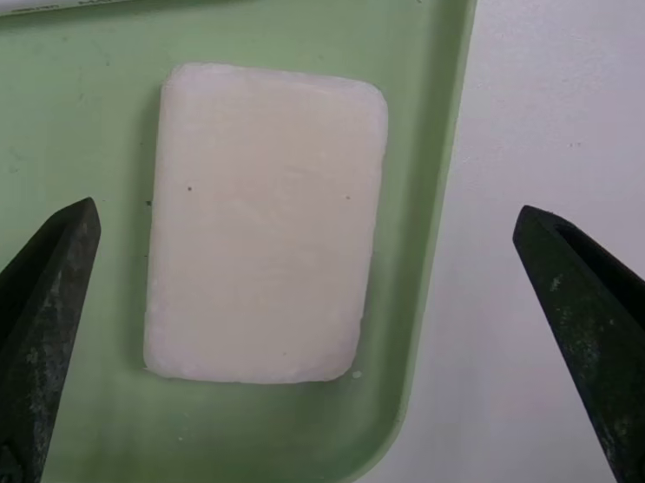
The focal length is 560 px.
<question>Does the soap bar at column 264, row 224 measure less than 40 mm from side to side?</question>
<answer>no</answer>
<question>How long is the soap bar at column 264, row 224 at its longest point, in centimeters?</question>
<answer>8.4 cm</answer>
